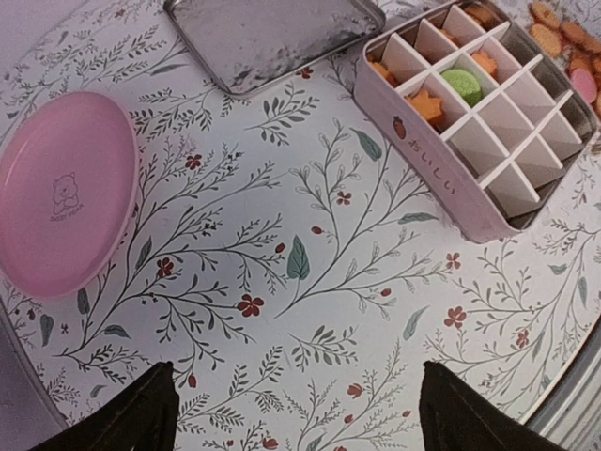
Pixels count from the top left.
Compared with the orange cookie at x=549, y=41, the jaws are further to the left in the image.
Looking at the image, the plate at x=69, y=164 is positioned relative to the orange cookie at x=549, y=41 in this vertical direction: down.
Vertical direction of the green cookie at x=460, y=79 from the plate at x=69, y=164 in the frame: up
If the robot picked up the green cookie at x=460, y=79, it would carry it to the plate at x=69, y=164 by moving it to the left in the frame.
